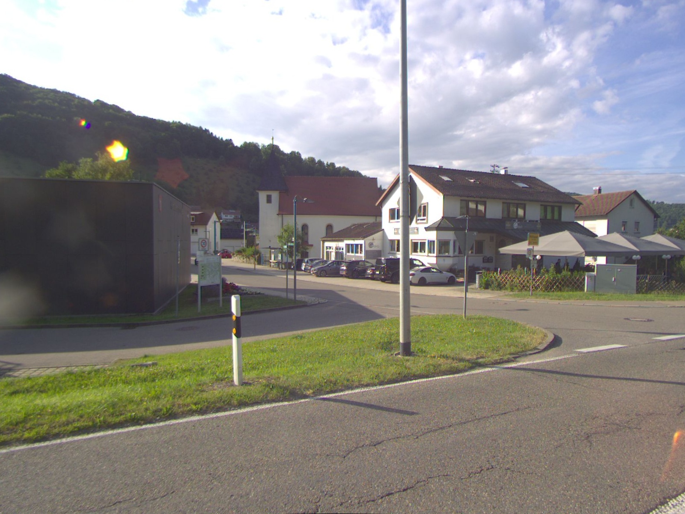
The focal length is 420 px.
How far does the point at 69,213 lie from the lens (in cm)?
1798

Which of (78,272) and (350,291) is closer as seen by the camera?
(78,272)

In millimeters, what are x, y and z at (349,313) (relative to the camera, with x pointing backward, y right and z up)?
(-15206, 233, -1963)

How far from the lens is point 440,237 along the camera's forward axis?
3733cm

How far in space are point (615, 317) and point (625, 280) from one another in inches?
474

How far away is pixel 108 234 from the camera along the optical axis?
1835cm

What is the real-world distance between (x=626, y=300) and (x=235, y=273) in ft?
104

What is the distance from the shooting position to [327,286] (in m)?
27.7

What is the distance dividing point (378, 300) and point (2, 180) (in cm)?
1656

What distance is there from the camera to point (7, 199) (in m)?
17.4

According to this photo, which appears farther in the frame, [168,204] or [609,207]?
[609,207]

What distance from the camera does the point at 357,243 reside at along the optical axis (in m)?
44.9

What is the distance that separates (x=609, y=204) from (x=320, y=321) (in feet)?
151

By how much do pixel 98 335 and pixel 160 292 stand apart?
7877 millimetres

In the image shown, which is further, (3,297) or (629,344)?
(3,297)

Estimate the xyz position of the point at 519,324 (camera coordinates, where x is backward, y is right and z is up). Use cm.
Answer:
(-1025, 428, -158)

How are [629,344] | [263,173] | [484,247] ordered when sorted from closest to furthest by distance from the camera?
[629,344]
[484,247]
[263,173]

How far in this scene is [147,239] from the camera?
18.8 m

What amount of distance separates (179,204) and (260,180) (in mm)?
42375

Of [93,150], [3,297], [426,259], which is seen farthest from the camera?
[93,150]

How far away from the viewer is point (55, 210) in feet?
58.5

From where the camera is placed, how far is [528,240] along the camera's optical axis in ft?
75.2

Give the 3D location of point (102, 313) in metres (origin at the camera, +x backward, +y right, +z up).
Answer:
(-17.78, -10.19, -2.32)
